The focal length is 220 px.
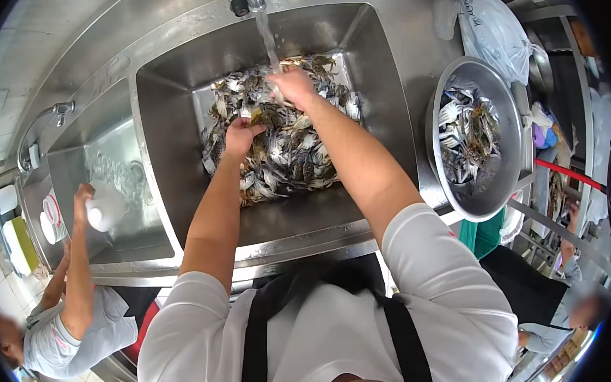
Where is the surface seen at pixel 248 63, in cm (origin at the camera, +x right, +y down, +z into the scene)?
(-19.7, -45.7, 66.1)

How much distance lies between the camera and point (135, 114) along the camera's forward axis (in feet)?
1.249

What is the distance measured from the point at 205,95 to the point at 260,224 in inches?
21.15

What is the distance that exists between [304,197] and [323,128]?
423 millimetres

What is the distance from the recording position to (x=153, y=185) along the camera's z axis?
43.3 cm

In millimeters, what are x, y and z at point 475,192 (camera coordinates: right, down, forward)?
(450, 4, 443)

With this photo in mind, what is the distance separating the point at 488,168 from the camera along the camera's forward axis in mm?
438

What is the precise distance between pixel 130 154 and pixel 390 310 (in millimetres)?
976

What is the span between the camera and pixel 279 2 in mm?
343

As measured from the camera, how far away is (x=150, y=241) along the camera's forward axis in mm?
620

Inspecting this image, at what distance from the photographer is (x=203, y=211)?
0.369m

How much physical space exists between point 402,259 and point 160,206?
522 mm

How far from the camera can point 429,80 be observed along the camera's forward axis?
408 millimetres

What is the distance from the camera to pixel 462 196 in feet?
1.457

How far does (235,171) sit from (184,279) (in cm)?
26.8

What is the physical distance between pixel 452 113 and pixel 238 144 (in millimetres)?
512

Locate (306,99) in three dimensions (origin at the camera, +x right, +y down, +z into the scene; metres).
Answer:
(0.004, -0.169, 0.378)

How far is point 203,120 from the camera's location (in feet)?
2.380
